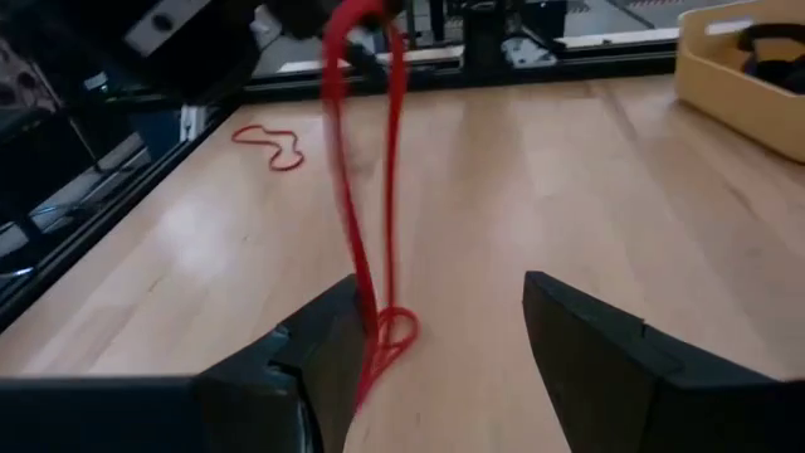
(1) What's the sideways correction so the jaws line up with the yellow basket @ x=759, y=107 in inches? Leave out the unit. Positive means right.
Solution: 11
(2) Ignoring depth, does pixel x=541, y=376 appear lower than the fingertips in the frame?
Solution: yes
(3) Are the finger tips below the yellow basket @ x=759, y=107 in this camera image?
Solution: yes
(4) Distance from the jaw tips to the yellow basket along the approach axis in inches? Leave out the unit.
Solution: 10
